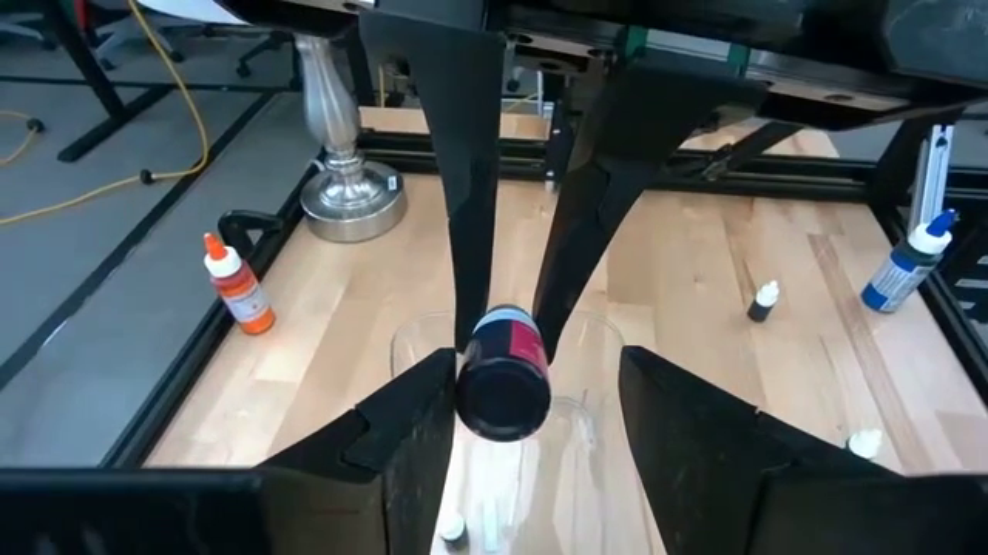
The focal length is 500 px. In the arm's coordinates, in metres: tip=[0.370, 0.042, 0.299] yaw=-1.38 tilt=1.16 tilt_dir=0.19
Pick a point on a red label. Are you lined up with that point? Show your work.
Red label: at (527, 347)
Spot straight below the gripper: (544, 369)
Error right in the image ≈ -0.003 m
Error up in the image ≈ 0.004 m
Image right, in the arm's axes = (cos(yaw), sin(yaw)) = (cos(-1.38), sin(-1.38)) = (0.190, -0.982)
Image up, in the arm's axes = (-sin(yaw), cos(yaw)) = (0.982, 0.190)
Move = error right × image right + error up × image up = -0.003 × (0.190, -0.982) + 0.004 × (0.982, 0.190) = (0.003, 0.004) m
New position = tip + move = (0.370, 0.042) + (0.003, 0.004) = (0.373, 0.046) m
Distance to move = √(0.003² + 0.004²) = 0.005 m
Lined up (within 0.02 m)? 0.005 < 0.02, so yes
